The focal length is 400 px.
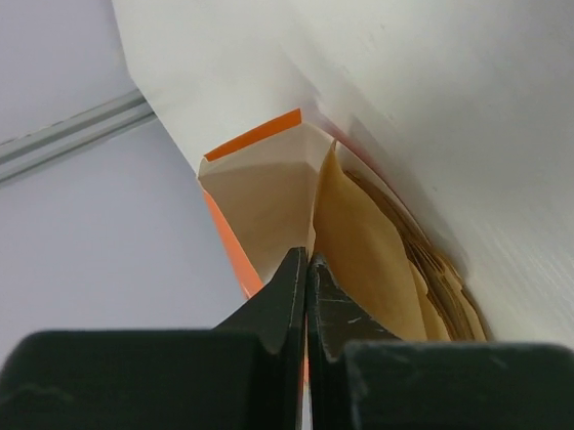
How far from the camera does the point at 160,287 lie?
47.2cm

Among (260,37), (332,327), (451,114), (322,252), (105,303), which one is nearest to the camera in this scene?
(332,327)

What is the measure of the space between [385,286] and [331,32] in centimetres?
9.3

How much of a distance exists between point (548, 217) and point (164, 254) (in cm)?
44.0

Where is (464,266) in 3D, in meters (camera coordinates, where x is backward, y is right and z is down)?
(-0.143, 0.065, 0.019)

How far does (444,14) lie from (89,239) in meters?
0.466

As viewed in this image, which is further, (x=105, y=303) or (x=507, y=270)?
(x=105, y=303)

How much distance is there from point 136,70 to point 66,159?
15.6 cm

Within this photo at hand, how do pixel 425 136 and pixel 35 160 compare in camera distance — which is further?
pixel 35 160

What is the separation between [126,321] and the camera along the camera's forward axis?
1.488ft

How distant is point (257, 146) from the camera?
15.8 cm

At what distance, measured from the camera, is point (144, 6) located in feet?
0.960

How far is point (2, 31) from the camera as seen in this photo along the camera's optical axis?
337 mm

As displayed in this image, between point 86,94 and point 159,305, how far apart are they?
0.255 meters

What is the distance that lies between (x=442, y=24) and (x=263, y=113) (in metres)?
0.128

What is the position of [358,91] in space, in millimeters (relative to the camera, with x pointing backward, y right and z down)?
(-143, 26, -45)

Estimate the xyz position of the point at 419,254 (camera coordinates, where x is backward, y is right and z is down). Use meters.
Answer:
(-0.152, 0.051, 0.015)

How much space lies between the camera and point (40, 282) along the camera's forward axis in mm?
447

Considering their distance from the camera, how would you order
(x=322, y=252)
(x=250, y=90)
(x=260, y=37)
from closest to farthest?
(x=322, y=252)
(x=260, y=37)
(x=250, y=90)

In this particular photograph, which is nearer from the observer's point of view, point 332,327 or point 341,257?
point 332,327

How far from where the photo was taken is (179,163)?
20.53 inches

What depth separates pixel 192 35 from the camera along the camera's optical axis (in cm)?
24.6

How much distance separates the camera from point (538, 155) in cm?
9.7
